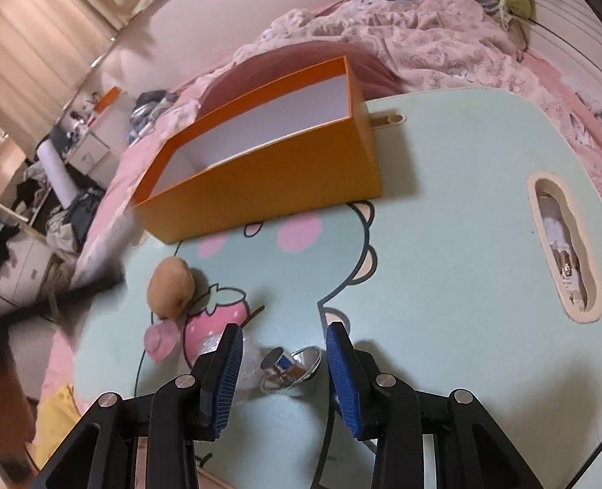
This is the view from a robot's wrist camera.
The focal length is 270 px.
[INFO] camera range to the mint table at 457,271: 13.1 cm
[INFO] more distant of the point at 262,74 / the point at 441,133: The point at 262,74
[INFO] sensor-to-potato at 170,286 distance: 18.7 cm
